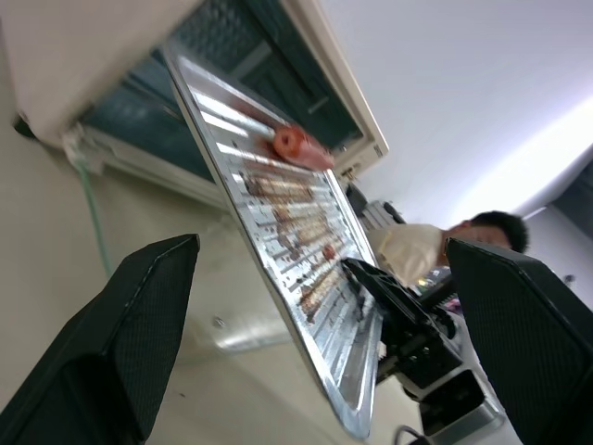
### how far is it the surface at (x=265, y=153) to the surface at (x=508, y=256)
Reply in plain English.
approx 181 mm

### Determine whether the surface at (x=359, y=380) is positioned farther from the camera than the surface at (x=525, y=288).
yes

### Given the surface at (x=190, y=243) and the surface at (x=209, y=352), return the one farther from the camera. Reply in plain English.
The surface at (x=209, y=352) is further away.

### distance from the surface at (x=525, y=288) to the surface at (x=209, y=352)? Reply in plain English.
211 mm

